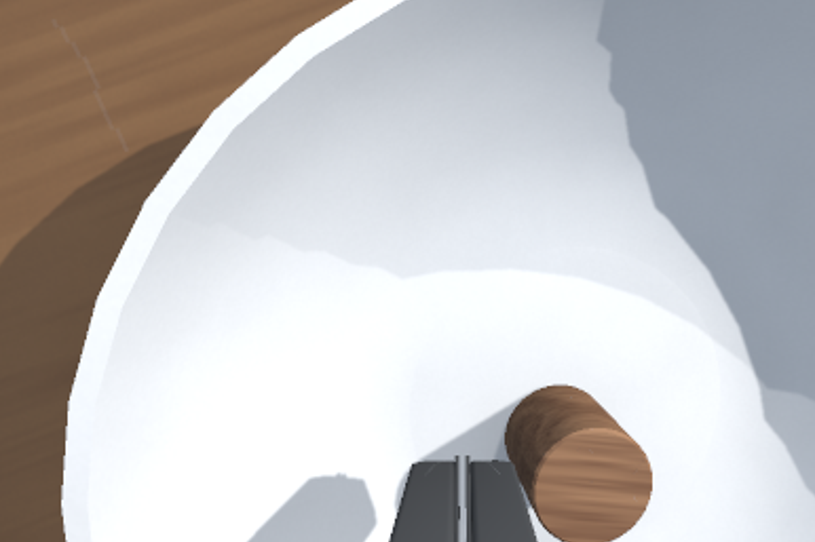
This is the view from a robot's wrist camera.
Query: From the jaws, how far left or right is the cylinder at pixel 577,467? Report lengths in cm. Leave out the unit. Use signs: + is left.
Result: -1.9
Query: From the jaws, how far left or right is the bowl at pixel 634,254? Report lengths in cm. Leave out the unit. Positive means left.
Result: -3.3
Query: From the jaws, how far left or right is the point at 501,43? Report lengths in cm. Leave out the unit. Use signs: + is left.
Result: -0.6
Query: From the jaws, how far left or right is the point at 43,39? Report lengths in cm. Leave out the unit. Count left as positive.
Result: +7.0
